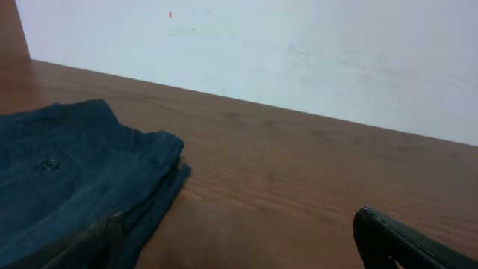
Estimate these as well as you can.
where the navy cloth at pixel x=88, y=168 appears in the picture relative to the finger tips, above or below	Above
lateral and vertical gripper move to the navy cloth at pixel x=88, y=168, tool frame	Left by 189 mm, down by 97 mm
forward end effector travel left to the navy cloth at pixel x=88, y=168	179 mm
